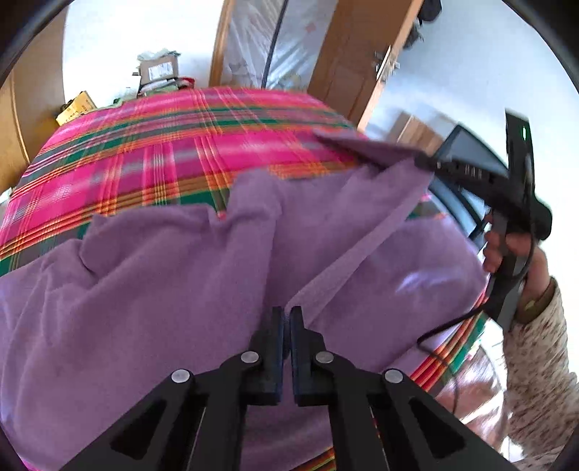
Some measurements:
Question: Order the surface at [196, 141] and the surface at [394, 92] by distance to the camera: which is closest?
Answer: The surface at [196, 141]

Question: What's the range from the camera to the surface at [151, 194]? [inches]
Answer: Around 8.1 inches

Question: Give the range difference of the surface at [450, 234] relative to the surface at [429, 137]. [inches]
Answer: Around -25.9 inches

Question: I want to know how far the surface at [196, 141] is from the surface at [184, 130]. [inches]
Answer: Around 2.0 inches

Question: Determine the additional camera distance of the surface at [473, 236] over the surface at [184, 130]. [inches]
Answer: Around 17.7 inches

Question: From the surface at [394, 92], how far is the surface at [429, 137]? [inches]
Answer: Around 15.8 inches

